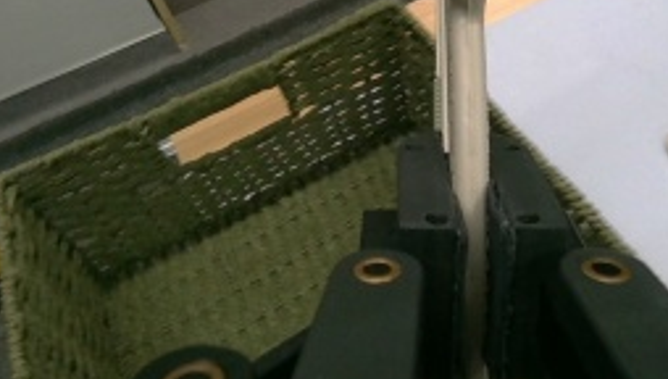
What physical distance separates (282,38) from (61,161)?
124.2 cm

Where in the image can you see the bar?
(466, 159)

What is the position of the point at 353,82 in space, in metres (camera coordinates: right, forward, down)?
(0.014, 0.388, -0.073)

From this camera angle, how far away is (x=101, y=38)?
141.0cm

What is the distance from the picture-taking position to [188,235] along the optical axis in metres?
0.418

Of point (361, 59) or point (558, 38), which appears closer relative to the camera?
point (361, 59)

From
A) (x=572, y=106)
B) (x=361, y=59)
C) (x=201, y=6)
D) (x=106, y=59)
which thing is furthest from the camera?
(x=201, y=6)

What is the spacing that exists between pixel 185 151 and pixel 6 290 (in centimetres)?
21.2

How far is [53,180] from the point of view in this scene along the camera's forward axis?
343 mm

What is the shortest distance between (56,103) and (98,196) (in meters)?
1.217

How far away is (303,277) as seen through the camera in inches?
15.27

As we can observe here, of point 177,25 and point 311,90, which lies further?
point 177,25

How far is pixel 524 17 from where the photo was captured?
498mm

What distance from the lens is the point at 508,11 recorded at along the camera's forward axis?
0.527m

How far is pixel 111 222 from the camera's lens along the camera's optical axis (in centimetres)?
38.2

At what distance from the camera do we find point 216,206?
415 millimetres

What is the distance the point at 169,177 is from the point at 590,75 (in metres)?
0.332

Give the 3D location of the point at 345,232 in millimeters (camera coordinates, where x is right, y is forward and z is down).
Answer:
(9, 398, 29)
